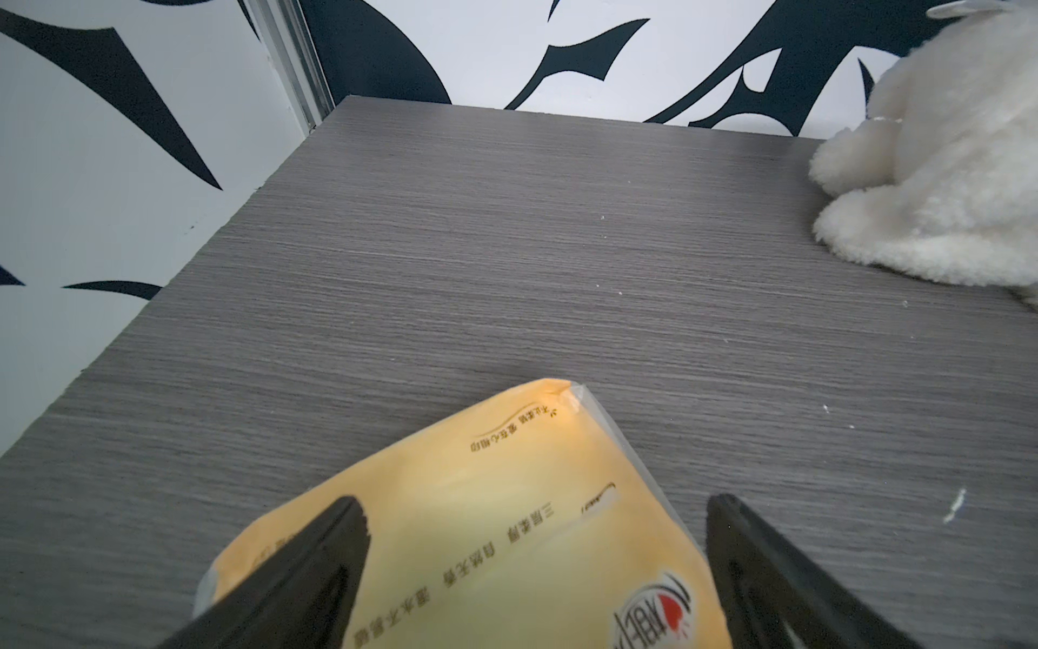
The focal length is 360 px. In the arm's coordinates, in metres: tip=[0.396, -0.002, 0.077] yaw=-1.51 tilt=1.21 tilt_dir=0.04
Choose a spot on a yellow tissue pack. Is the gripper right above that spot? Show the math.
Yellow tissue pack: pixel (531, 542)
Spot straight below the gripper: (526, 535)
Offset right in the image ≈ 0.001 m
Offset up in the image ≈ -0.002 m
Image right, in the arm's axes = (cos(yaw), sin(yaw)) = (cos(-1.51), sin(-1.51)) = (0.061, -0.998)
Image up, in the arm's axes = (-sin(yaw), cos(yaw)) = (0.998, 0.061)
Move = offset right · image right + offset up · image up = 0.001 · (0.061, -0.998) + (-0.002) · (0.998, 0.061) = (-0.002, -0.001) m
Goal = tip + move = (0.396, -0.002) + (-0.002, -0.001) = (0.394, -0.003) m
Length of the move = √((-0.002)² + (-0.001)²) = 0.002 m
Lined up (within 0.02 m)? 0.002 < 0.02, so yes
